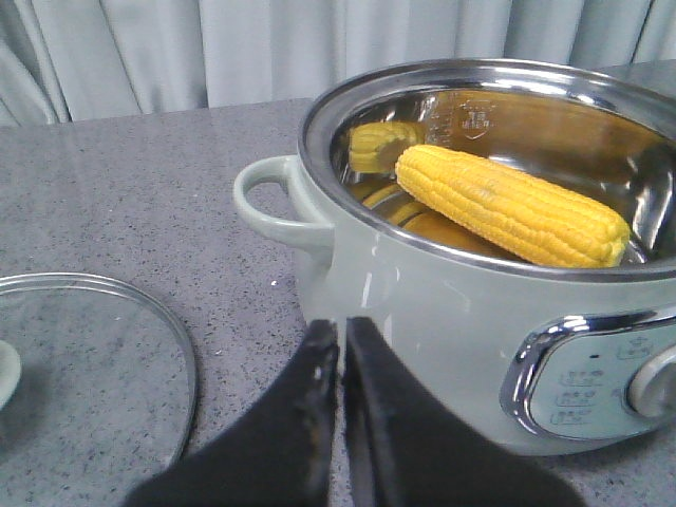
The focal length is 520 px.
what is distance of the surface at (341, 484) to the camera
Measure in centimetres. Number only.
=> 27.0
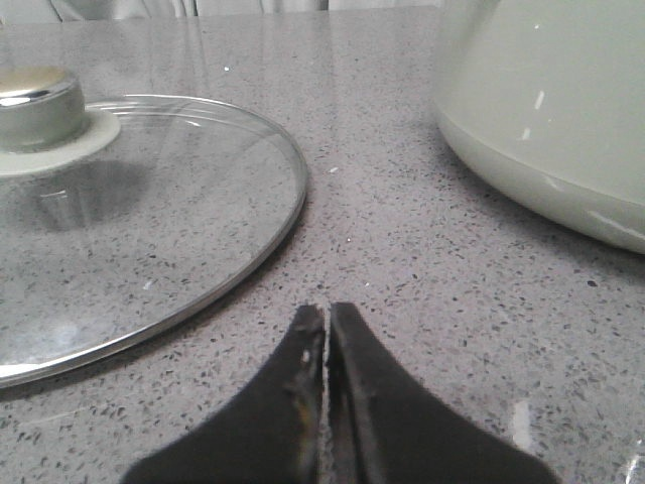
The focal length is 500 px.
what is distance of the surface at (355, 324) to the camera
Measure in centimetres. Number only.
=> 10.0
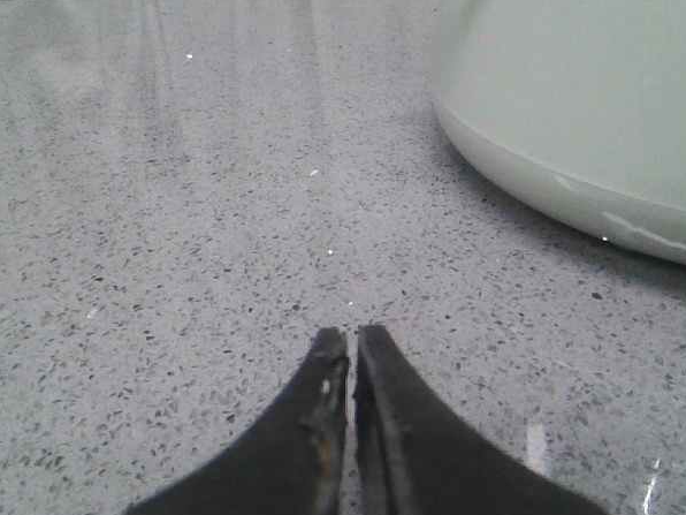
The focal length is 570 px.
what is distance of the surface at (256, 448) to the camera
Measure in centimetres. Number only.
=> 7.0
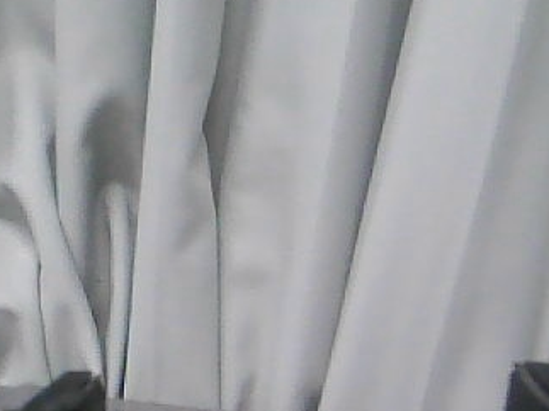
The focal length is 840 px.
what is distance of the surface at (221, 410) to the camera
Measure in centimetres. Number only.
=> 66.6
